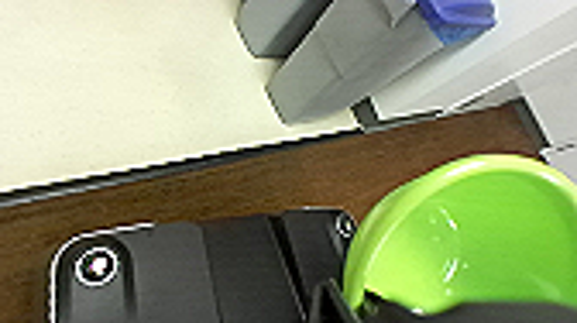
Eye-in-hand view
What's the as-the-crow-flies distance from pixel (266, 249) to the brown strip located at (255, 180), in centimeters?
31.9 cm

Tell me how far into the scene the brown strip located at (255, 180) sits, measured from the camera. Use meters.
0.979 m

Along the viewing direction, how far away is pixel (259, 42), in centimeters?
109.6 cm

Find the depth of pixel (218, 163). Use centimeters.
96.3 cm

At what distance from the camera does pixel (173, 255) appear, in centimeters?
54.3 cm

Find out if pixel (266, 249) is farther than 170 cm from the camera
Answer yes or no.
no

